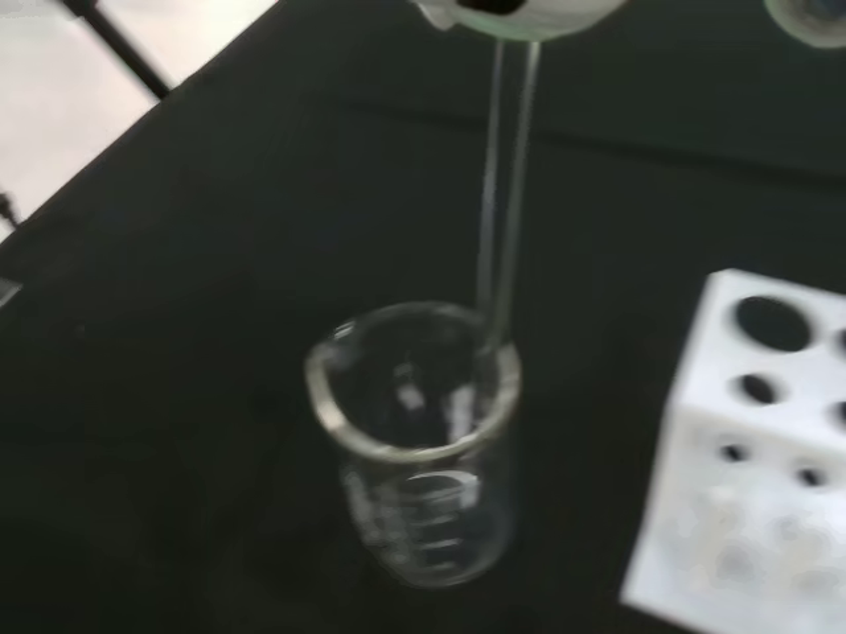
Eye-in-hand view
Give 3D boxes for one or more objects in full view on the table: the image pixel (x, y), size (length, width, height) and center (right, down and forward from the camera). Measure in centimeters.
clear glass beaker: [417, 410], [6.7, 6.6, 9.7], [0.0, 5.4, 30.9] cm

